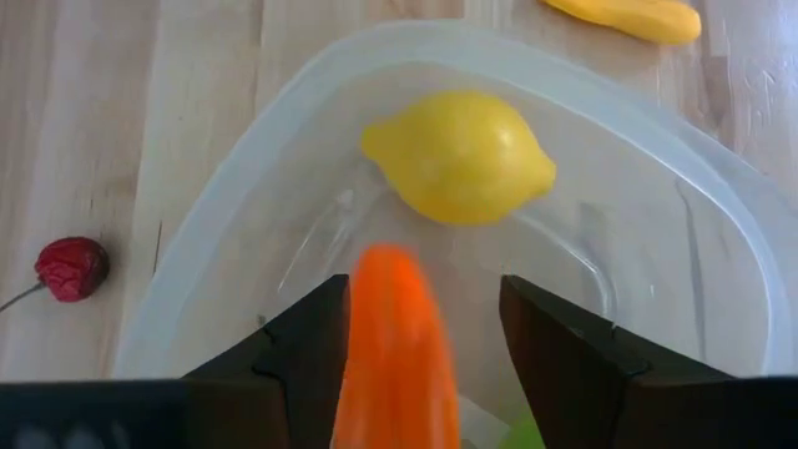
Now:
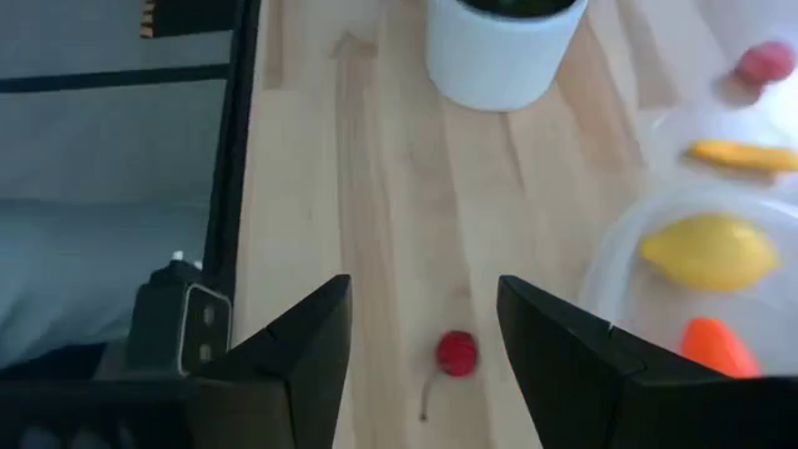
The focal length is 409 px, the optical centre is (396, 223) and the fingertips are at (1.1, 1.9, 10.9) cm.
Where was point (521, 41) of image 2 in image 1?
out of view
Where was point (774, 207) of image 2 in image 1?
[589, 90]
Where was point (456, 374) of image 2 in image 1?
[61, 298]
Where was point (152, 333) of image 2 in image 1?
out of view
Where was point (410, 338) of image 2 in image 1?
[36, 239]
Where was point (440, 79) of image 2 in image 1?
out of view
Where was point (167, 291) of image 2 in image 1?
out of view
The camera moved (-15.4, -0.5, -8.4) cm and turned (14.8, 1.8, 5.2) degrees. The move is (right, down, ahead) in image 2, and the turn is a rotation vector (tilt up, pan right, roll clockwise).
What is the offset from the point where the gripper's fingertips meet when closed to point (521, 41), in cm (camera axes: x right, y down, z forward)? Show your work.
Match in image 1: out of view, so can't triangulate
Depth by eye ~ 23.8 cm
Right of the camera ~ 7.4 cm
Down from the camera ~ -10.7 cm
From the fingertips = (right, down, depth) - fingertips = (7.4, -10.7, 23.8) - (1.1, 1.9, 10.9) = (6.3, -12.6, 12.9) cm
If I closed now, would that point be between the fingertips? no
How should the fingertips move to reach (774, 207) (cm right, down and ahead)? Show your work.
Match in image 1: (589, 90)
Lens distortion: small
Without the rotation = (589, 90) rotated by (-14.8, -1.8, -5.2) degrees = (557, 186)
Shift in x = 557 - 774 = -217 px
Pixels from centre = 557 - 396 = 161 px
Depth = (focal length * move right - pixels from centre * move ahead) / shift = (409 * (-15.4) - 161 * (-8.4)) / (-217) = (-6298.6 - (-1352.4)) / (-217) = -4946.2 / (-217) = 22.8 cm
Right of the camera ~ 21.4 cm
Down from the camera ~ -0.9 cm
From the fingertips = (right, down, depth) - fingertips = (21.4, -0.9, 22.8) - (1.1, 1.9, 10.9) = (20.3, -2.8, 11.9) cm
If I closed now, would that point be between the fingertips? no
